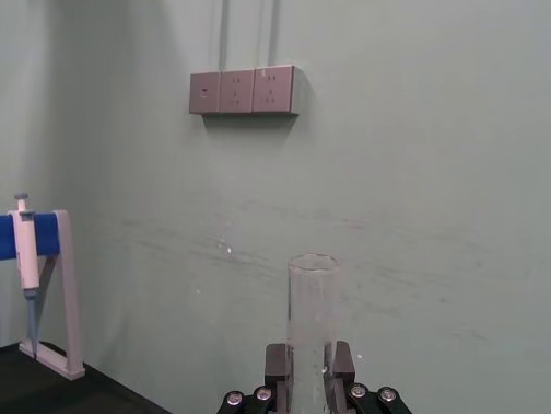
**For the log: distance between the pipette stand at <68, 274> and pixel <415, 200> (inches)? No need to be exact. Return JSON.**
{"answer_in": 24}

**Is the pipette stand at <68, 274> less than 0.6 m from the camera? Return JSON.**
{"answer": false}

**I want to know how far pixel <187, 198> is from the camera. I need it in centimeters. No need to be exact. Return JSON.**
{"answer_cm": 101}

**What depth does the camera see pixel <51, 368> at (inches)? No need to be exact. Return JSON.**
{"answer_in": 30}

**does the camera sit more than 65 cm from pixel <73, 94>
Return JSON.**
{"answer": true}

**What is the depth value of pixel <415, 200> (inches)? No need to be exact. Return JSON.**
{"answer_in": 28}

